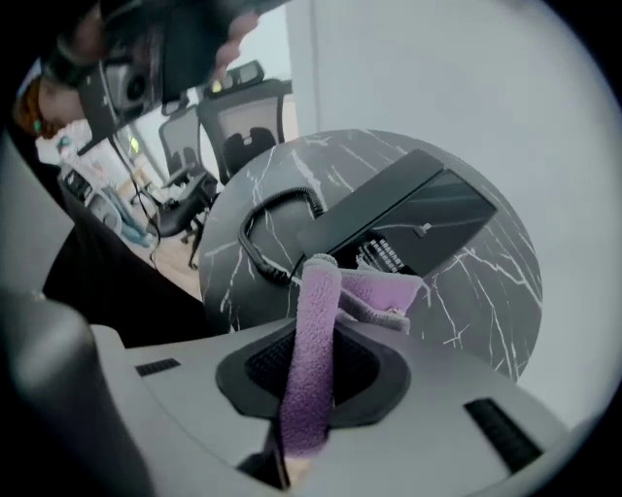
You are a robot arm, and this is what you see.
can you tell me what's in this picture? a fisheye view from a gripper shows a folded purple cloth by the gripper and a black desk phone with a coiled cord on a round, dark marble-patterned tabletop, with mesh office chairs in the background.
Estimate the real-world distance between the spot at 219,130 and the black desk phone @ 398,225. 104.1cm.
Estimate the distance between the camera and the black desk phone @ 398,225. 13.0cm.
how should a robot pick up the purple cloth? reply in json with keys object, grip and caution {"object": "purple cloth", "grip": "pinch a fold gently and lift straight up", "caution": "don't snag the phone or its cord"}
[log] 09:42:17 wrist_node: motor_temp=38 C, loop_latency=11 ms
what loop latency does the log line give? 11 ms
